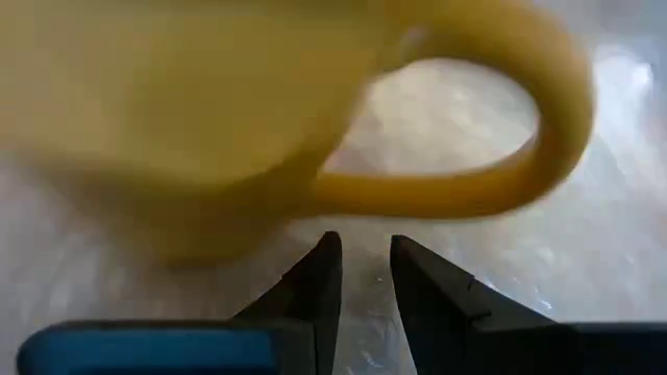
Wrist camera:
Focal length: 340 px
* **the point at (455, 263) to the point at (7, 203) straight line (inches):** 5.8
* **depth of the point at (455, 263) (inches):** 4.8
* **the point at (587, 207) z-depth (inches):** 6.0
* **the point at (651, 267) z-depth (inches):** 5.7
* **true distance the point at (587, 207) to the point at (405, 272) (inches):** 4.5
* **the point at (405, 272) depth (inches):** 3.5
